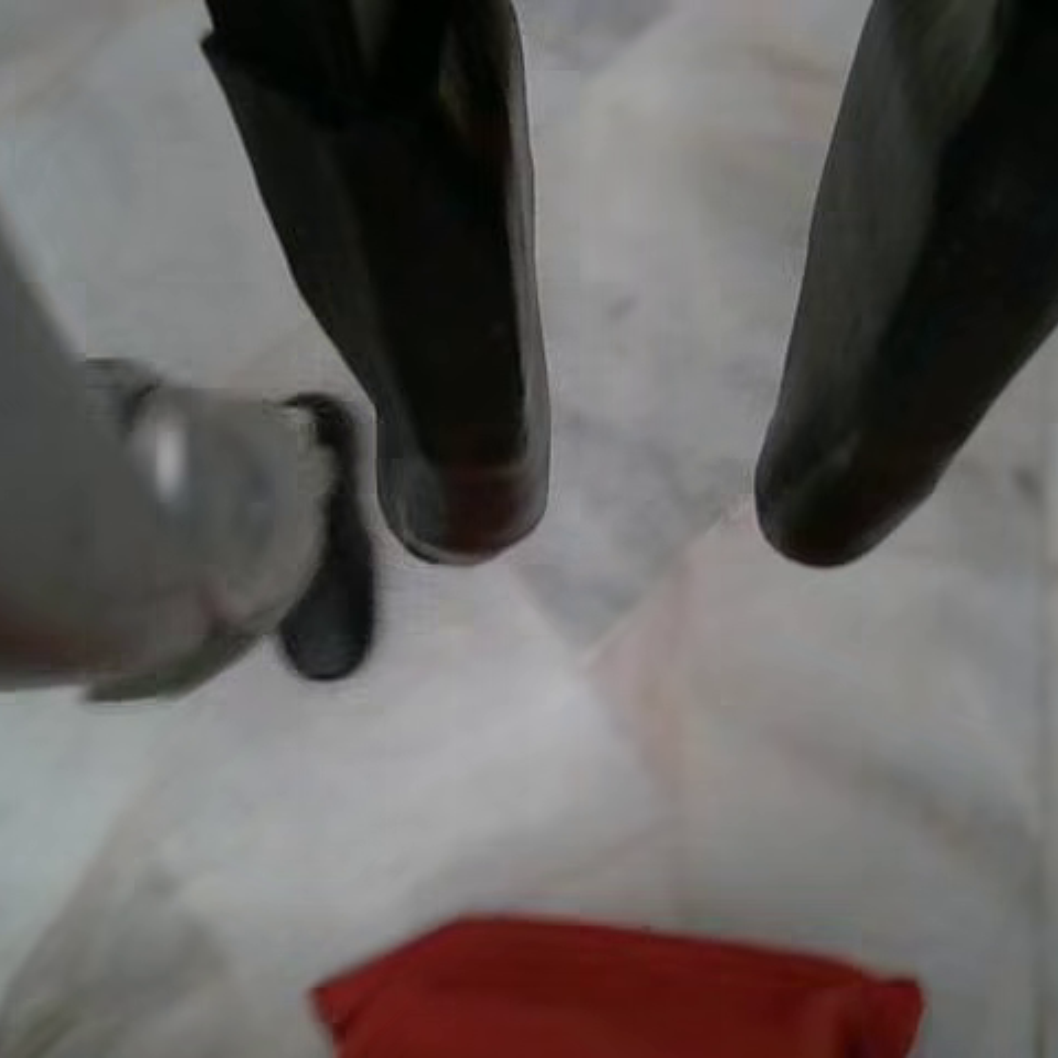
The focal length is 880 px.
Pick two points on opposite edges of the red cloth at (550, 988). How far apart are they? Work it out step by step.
Real size ≈ 40.5 cm
Opposite edges: (318, 988), (918, 988)
Apparent size = 918 − 318 = 600 px
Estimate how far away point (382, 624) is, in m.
0.604
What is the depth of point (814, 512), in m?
0.089
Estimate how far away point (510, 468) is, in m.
0.081
